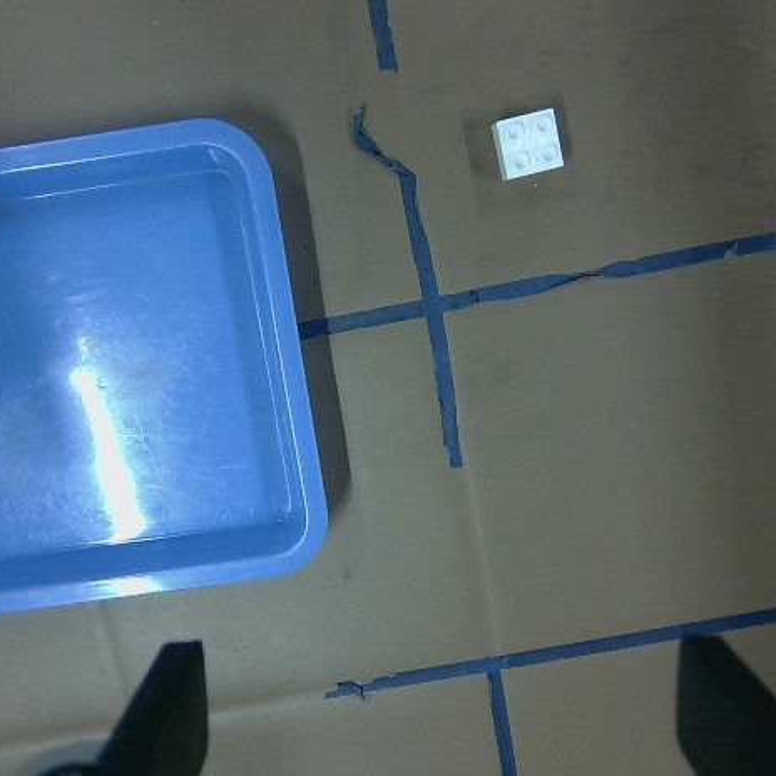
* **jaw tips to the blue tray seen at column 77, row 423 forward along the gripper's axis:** 12.5 inches.
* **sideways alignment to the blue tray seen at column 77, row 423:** 7.8 inches to the left.
